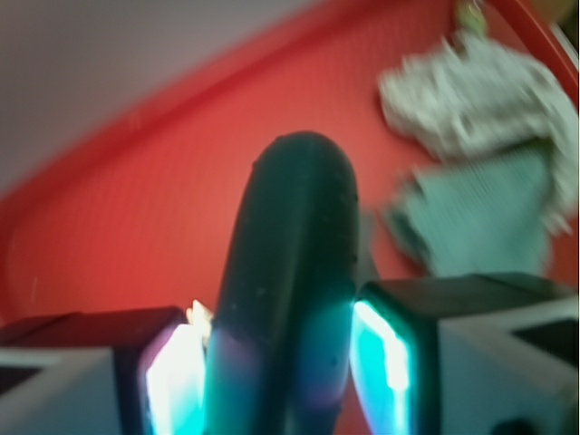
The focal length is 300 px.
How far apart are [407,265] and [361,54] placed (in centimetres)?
12.6

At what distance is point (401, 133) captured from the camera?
0.166 metres

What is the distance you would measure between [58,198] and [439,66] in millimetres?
225

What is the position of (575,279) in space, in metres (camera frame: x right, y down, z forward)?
(0.174, 0.034, 0.155)

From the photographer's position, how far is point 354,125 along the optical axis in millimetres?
170

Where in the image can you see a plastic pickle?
(285, 298)

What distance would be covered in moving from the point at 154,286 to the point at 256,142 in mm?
104

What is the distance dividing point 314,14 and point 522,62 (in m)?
0.114

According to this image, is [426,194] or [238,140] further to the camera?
[238,140]

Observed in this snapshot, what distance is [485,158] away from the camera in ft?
0.506

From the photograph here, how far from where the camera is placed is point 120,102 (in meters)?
0.162

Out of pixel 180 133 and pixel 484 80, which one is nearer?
pixel 484 80

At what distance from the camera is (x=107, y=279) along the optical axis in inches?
6.97

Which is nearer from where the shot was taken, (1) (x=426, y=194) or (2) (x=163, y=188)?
(1) (x=426, y=194)

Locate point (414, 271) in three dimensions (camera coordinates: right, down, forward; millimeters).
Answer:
(77, 27, 164)

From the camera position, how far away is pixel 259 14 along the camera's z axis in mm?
156

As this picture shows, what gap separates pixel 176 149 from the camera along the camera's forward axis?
6.97 inches

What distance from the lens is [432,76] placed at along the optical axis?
13.7 cm
